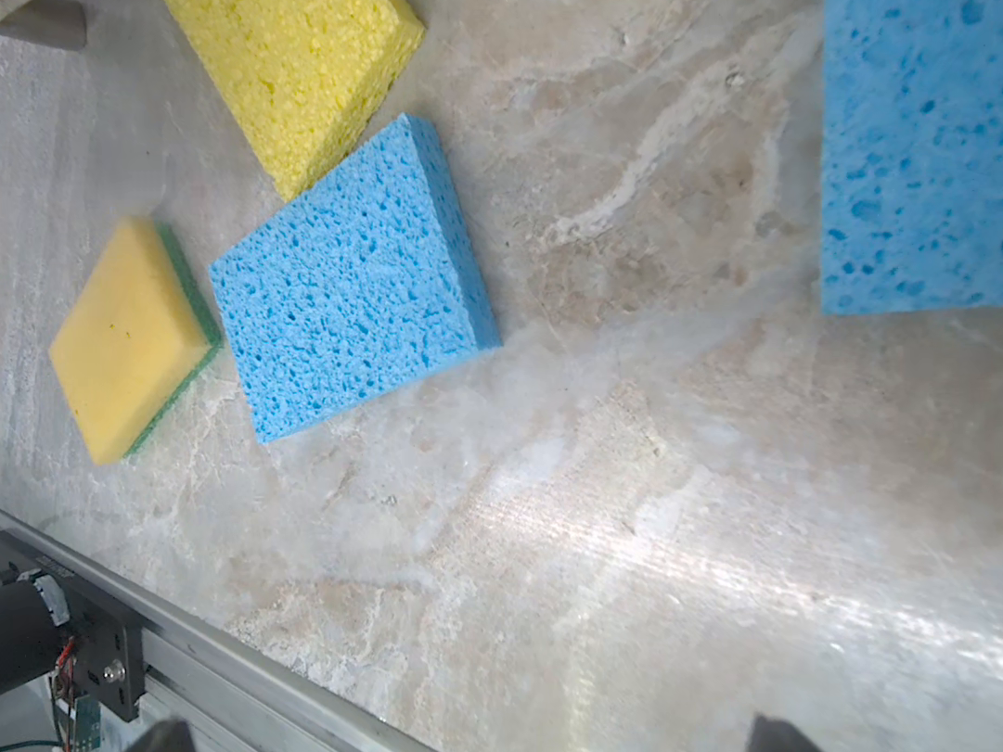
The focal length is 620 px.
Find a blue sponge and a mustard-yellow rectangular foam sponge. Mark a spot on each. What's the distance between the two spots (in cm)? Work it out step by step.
Blue sponge: at (347, 289), depth ≈ 23.4 cm
Mustard-yellow rectangular foam sponge: at (304, 31), depth ≈ 22.4 cm
Offset across the image ≈ 8.6 cm
Depth offset = 23.4 − 22.4 = 1.0 cm
Distance = √(offset across the image² + depth offset²) = √(8.6² + 1.0²) = 8.7 cm
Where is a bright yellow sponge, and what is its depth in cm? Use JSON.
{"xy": [137, 336], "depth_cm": 30.4}
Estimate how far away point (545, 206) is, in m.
0.201
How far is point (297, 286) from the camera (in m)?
0.248
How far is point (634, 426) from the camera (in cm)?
19.4
